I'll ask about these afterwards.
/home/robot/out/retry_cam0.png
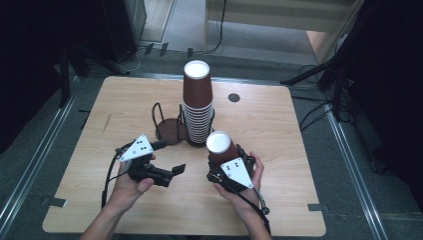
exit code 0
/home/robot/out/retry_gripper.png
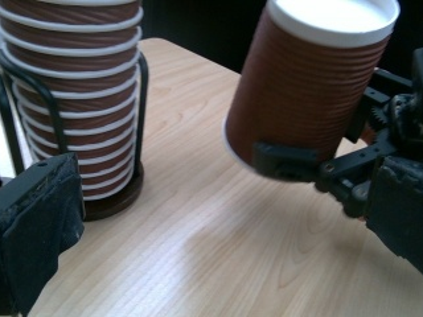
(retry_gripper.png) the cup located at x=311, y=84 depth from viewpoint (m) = 0.172
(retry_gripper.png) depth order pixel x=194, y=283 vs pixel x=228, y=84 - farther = pixel x=228, y=84
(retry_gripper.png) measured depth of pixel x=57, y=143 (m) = 0.187
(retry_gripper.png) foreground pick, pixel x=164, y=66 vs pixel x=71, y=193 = pixel x=71, y=193
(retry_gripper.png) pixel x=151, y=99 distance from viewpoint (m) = 0.427
